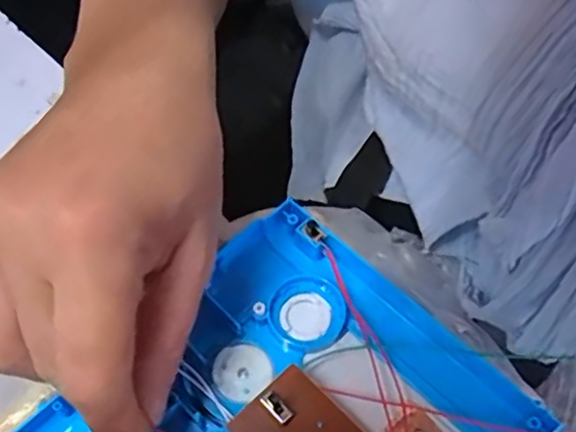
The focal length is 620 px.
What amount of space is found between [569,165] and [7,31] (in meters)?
0.34

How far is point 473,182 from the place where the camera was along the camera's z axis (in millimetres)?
247

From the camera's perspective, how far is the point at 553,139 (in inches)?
8.01

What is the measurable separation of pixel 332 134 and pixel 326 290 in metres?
0.15

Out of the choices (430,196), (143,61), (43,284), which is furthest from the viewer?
(430,196)

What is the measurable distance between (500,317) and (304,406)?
89 millimetres

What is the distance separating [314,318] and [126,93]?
0.380 feet

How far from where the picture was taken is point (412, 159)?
0.28m

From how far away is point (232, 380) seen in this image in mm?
238

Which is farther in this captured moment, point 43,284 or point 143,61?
point 143,61

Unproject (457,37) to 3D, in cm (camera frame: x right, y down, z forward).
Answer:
(5.4, -5.7, 22.3)

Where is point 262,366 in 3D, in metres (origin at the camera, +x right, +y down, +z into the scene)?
(-0.010, 0.060, 0.242)

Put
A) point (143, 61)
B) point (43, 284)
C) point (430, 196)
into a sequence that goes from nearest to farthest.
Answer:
point (43, 284)
point (143, 61)
point (430, 196)

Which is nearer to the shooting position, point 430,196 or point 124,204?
point 124,204

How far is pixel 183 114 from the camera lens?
0.20 m

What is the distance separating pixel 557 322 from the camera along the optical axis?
219 millimetres

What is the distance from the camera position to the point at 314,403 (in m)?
0.22

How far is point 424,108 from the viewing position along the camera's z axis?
0.830ft

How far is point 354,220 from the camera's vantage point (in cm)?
28.2

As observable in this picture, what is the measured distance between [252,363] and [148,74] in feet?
0.38

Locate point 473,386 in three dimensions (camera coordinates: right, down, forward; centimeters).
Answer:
(6.7, 6.3, 23.3)

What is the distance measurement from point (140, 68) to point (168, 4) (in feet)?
0.13

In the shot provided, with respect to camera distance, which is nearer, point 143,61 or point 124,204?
point 124,204
